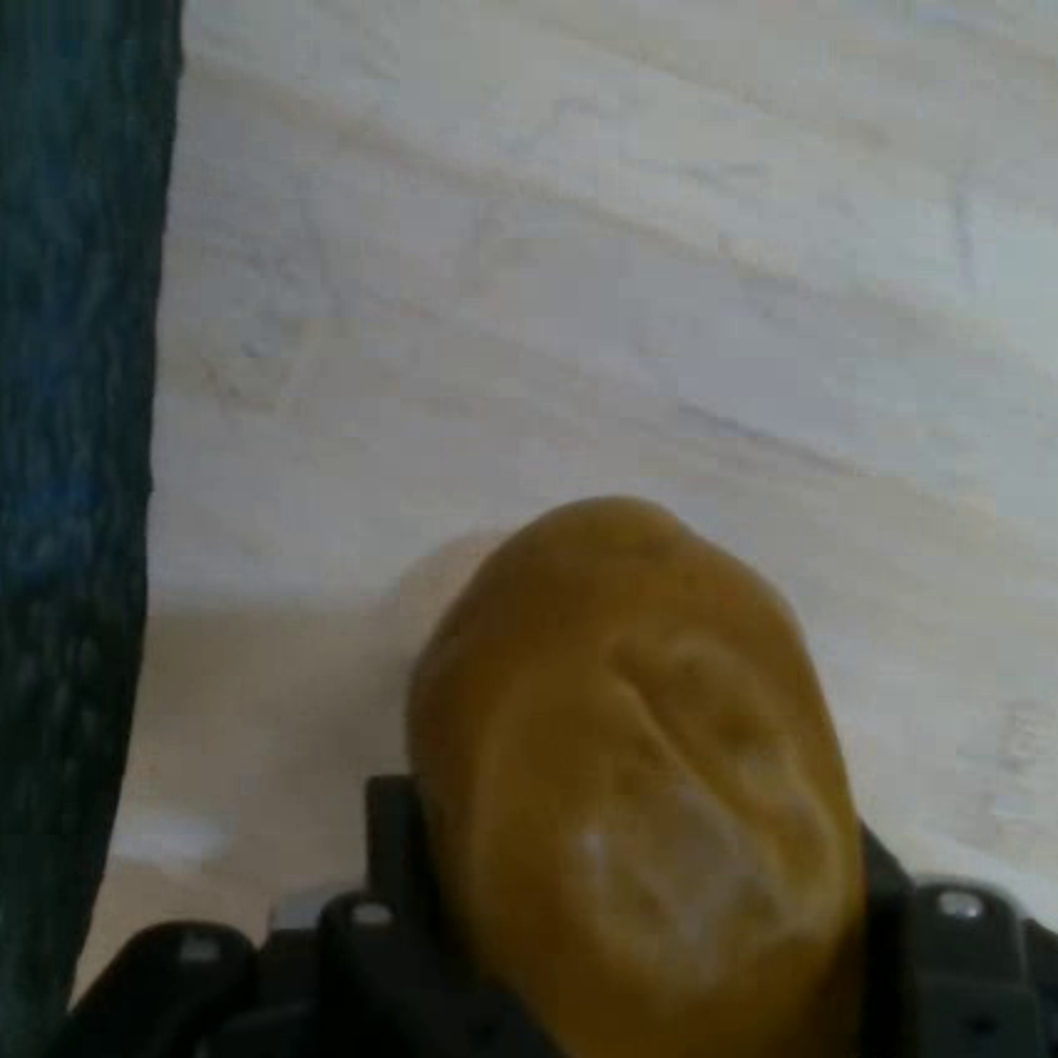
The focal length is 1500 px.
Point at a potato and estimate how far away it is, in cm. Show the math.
Position in the image: (644, 825)
Edges: (432, 853), (842, 763)
Apparent size = √((842 - 432)² + (853 - 763)²) = 420 px
Physical size ≈ 4.1 cm
Distance from the camera = focal length · physical size / apparent size = 1500 · 4.1 / 420 = 14.6 cm
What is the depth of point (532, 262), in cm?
23.9
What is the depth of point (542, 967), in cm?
13.8
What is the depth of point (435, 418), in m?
0.24
